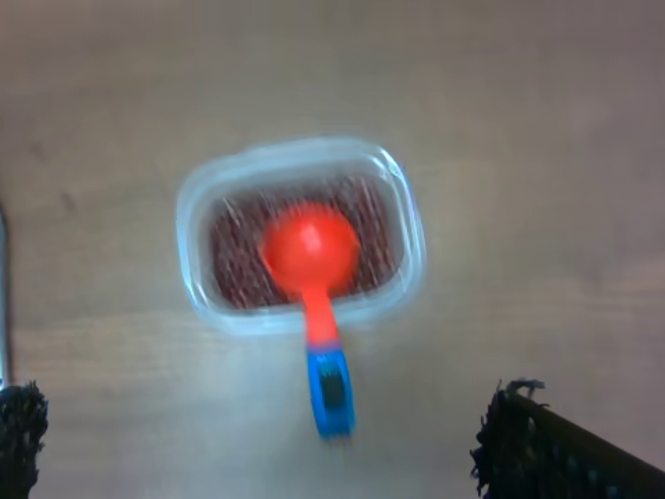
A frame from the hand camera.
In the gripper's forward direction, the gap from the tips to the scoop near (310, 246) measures 211 mm.
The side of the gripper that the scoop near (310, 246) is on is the right.
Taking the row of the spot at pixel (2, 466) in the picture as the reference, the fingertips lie above it.
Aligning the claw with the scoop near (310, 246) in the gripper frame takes 27 mm right and 58 mm down.
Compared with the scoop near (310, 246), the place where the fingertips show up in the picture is lower.
